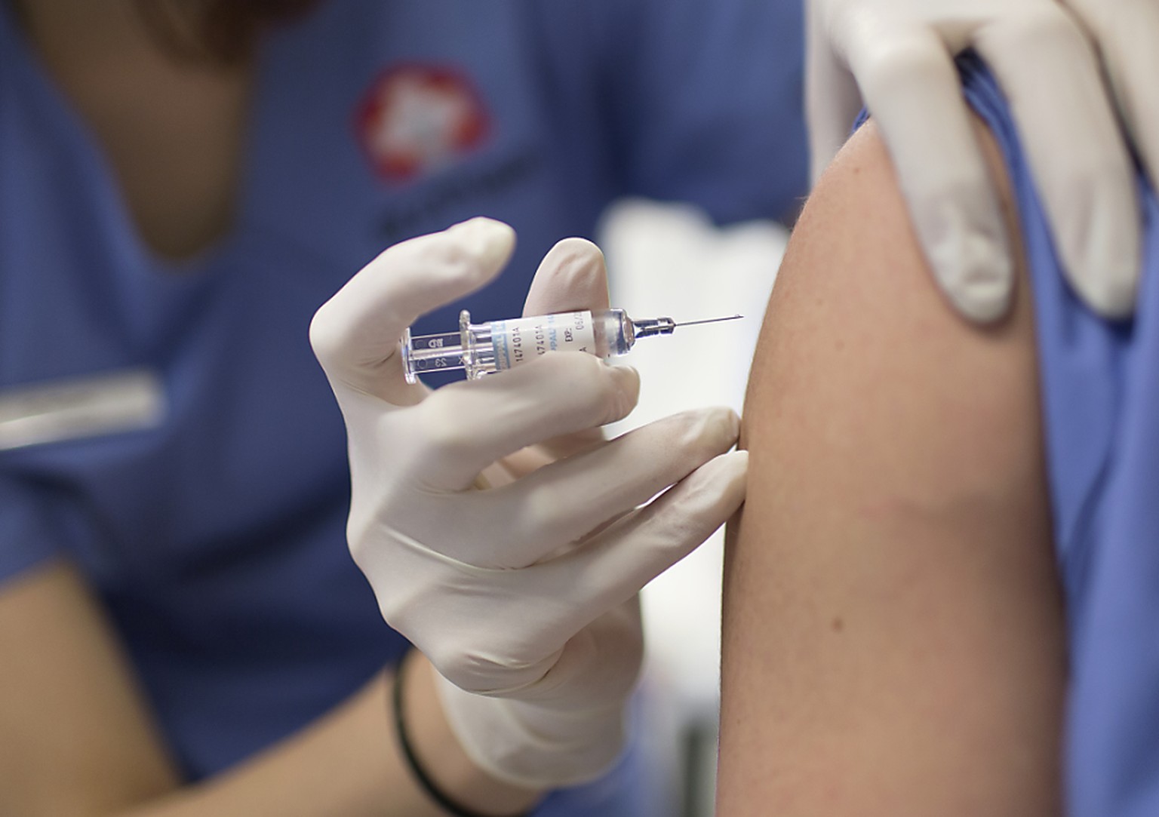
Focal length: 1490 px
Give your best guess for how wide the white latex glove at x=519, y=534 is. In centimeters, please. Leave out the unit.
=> 10.1
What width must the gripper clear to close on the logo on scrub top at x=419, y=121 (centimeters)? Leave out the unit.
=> 4.7
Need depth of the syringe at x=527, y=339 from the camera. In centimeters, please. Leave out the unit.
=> 37.8
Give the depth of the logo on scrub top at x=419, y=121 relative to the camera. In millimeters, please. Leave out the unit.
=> 562
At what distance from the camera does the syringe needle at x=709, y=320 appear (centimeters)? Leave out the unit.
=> 38.8
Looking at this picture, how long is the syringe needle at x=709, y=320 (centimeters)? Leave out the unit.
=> 1.8
